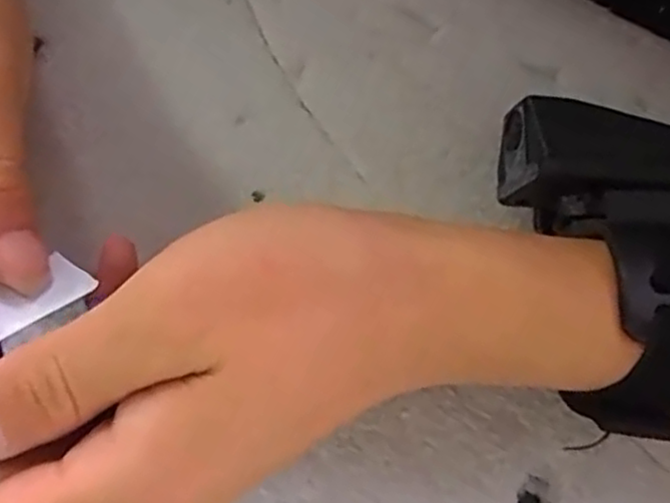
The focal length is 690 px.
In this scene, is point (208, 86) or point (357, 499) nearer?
point (357, 499)

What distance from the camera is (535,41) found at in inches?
9.67

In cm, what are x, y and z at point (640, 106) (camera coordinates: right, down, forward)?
(10.3, -4.9, 23.1)

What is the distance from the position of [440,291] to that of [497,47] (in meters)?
0.124

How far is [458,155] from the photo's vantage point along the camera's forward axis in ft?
0.754

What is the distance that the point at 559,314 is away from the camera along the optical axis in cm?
15.7

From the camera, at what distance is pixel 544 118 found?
19.1 cm

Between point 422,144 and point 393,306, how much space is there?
0.093 m

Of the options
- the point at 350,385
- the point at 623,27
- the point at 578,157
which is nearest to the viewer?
the point at 350,385

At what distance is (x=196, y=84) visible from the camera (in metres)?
0.239

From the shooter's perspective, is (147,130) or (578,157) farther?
(147,130)

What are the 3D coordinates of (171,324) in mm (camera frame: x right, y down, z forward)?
(-32, 14, 138)

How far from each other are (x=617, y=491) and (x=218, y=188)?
0.499 ft

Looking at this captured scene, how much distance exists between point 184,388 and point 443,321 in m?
0.059

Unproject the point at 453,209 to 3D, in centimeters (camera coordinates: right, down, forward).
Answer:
(3.8, -1.4, 22.5)

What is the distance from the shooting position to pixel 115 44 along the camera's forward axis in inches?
9.43

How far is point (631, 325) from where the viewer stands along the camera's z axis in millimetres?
154

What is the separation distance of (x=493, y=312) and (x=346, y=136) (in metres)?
0.098

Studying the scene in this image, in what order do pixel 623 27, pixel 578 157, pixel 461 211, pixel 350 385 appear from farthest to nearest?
pixel 623 27 > pixel 461 211 > pixel 578 157 > pixel 350 385

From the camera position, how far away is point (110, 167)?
0.227 m

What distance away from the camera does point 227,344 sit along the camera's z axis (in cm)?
13.8

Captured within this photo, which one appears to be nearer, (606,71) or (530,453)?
(530,453)

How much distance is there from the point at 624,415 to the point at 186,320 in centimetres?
10.6
